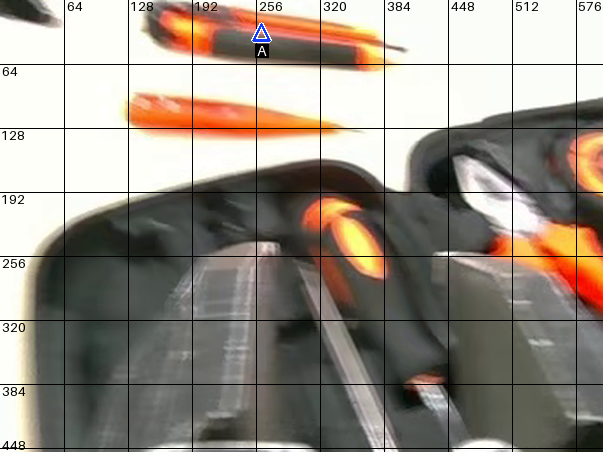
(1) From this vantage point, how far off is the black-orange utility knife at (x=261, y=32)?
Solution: approx. 37.3 centimeters
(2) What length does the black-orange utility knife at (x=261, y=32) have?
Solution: approx. 14.4 centimeters
